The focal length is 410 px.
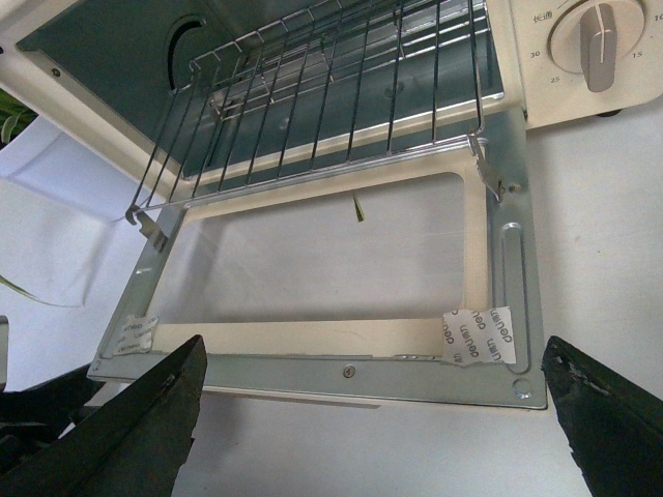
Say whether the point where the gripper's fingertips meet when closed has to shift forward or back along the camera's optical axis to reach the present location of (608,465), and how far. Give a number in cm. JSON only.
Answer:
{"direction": "back", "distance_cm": 2.1}

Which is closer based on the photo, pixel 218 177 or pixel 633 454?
pixel 633 454

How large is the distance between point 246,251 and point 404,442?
0.190 metres

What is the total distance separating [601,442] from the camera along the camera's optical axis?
0.081 metres

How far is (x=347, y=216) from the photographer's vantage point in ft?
0.984

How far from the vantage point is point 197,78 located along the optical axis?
1.214 ft

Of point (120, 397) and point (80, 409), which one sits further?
point (80, 409)

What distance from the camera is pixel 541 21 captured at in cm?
17.6

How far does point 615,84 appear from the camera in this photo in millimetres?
198

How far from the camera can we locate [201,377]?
97 mm

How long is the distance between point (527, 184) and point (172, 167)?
0.264 meters

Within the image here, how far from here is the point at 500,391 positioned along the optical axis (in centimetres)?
16.2

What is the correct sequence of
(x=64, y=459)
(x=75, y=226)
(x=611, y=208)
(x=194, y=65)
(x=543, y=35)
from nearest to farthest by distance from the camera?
(x=64, y=459) → (x=543, y=35) → (x=611, y=208) → (x=194, y=65) → (x=75, y=226)

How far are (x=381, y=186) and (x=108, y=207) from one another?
30.9 cm

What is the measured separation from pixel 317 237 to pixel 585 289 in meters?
0.172

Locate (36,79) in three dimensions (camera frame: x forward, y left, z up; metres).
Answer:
(0.260, 0.188, 0.111)

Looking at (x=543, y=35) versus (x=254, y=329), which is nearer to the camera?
(x=543, y=35)

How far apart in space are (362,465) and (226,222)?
0.229 meters

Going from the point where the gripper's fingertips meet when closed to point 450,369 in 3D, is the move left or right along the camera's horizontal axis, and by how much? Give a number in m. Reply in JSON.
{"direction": "right", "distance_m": 0.043}

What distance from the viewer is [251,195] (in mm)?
305

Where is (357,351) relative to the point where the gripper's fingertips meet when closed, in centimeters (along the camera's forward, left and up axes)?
(10.3, -0.5, -2.6)

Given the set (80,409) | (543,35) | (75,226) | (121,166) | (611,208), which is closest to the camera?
(543,35)

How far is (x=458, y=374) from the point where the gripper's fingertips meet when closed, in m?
0.090

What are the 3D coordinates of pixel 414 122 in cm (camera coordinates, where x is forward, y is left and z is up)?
(24.4, -4.9, 7.8)

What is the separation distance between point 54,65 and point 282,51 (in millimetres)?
189

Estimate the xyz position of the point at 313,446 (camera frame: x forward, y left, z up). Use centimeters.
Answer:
(23.2, 1.0, -11.0)

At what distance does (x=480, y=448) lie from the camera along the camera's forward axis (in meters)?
0.194
